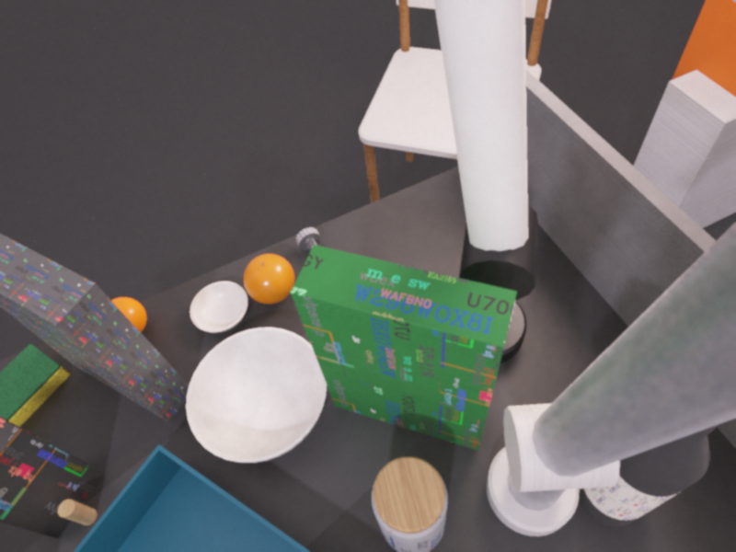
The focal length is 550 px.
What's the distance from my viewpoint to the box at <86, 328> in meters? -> 0.558 meters
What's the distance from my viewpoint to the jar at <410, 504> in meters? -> 0.525 meters
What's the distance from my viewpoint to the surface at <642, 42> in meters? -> 2.325 meters
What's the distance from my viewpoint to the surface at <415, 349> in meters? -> 0.510 meters
